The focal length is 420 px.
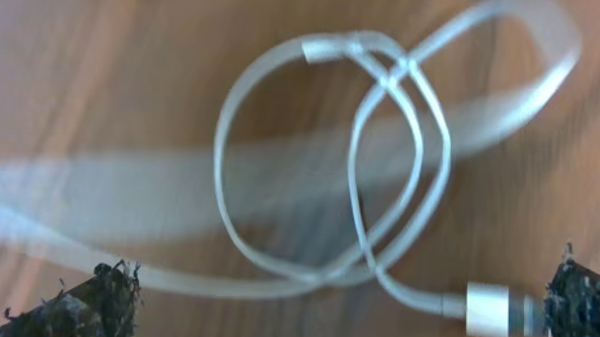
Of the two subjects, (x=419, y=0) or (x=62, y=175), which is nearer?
(x=419, y=0)

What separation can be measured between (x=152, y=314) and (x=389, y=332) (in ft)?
0.383

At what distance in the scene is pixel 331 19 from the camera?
0.191 m

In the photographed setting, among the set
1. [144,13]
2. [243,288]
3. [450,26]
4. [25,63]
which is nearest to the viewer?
[450,26]

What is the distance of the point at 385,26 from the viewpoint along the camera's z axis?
178mm

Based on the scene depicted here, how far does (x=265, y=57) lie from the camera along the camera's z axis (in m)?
0.205

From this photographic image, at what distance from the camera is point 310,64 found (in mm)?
192

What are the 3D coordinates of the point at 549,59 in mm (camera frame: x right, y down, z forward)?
(92, -40, 146)

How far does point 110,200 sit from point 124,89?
0.064m

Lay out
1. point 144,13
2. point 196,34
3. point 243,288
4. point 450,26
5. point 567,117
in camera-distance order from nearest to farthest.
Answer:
point 567,117
point 450,26
point 243,288
point 196,34
point 144,13

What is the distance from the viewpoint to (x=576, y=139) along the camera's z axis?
0.138 m

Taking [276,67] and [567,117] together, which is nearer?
[567,117]

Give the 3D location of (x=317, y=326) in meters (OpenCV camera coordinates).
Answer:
(0.007, 0.063, 0.169)

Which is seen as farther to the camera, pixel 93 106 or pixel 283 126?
pixel 93 106

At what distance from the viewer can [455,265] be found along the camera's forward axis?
0.148 metres

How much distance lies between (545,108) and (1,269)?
306 millimetres

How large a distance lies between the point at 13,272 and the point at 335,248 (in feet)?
0.678

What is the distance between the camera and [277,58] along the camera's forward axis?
20.1 centimetres

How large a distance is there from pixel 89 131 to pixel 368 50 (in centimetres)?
17.3

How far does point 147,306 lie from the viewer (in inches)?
8.27

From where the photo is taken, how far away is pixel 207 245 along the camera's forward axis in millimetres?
201

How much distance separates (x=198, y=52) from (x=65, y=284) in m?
0.147

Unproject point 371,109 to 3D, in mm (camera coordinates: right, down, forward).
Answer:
(30, -25, 175)
